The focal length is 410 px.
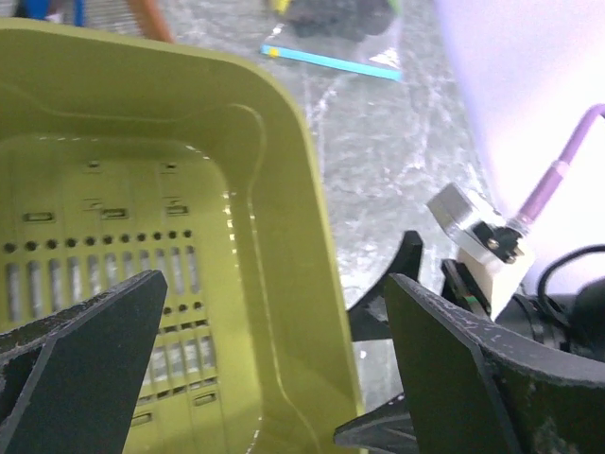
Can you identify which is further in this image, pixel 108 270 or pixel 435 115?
pixel 435 115

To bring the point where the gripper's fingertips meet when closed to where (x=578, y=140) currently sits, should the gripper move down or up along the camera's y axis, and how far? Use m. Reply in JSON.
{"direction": "up", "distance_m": 0.068}

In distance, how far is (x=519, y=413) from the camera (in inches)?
2.49

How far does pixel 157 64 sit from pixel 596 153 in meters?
0.74

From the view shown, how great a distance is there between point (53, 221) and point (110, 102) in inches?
4.79

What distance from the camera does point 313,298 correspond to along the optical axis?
0.36 metres

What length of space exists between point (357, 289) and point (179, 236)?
0.870 ft

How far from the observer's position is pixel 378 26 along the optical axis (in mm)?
692

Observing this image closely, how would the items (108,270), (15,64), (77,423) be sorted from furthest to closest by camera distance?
(108,270), (15,64), (77,423)

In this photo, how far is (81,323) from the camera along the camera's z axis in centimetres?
9.1

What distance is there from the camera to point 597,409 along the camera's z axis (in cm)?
5.0

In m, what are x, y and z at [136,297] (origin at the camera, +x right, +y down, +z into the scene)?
(-0.051, 0.022, 0.123)

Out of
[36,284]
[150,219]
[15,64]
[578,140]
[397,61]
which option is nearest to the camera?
[578,140]

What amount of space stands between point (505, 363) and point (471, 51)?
934mm

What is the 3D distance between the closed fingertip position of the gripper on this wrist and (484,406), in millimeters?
88

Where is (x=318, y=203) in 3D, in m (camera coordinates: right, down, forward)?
(0.013, -0.020, 0.349)

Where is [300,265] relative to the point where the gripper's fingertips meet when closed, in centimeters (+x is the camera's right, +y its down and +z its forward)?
(0.9, 1.7, 22.4)

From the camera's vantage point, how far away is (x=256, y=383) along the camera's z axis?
1.418 feet

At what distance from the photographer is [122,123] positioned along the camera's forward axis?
384 mm

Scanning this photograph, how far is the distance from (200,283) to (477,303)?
27.5 cm

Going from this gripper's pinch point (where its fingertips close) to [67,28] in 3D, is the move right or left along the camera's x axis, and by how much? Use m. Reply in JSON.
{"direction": "left", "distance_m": 0.140}

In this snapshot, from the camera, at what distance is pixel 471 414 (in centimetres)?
7.9

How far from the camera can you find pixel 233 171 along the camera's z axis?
0.45 metres

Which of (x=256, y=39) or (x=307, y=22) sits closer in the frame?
(x=256, y=39)

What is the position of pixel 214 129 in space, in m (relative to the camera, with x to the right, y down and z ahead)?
(-0.091, -0.100, 0.417)

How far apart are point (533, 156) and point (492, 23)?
0.908 feet

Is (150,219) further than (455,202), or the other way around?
(150,219)
